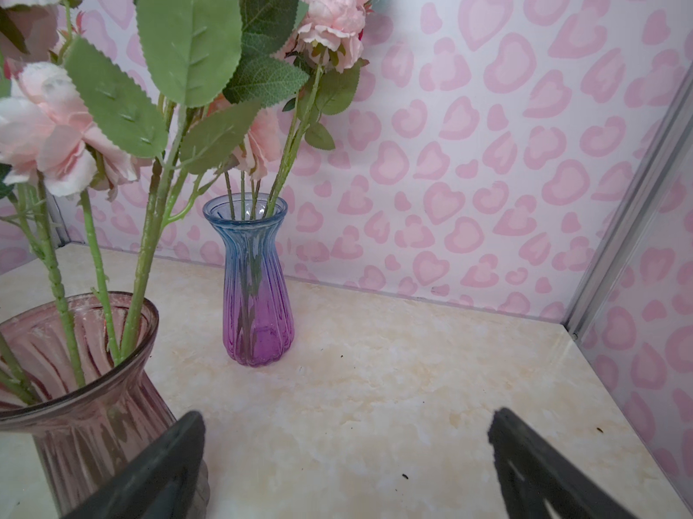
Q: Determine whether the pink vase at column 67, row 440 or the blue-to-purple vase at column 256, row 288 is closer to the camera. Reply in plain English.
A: Closer: the pink vase
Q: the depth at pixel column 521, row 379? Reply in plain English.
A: Depth: 17.6 inches.
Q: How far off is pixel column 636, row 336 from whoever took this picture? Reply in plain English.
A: 18.5 inches.
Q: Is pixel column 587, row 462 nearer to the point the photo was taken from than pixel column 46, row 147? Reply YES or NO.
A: NO
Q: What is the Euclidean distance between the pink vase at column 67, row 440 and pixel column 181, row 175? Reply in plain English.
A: They're about 6.1 inches apart.
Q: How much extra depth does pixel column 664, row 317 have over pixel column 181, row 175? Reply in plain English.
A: Pixel column 664, row 317 is 10.1 inches farther back.
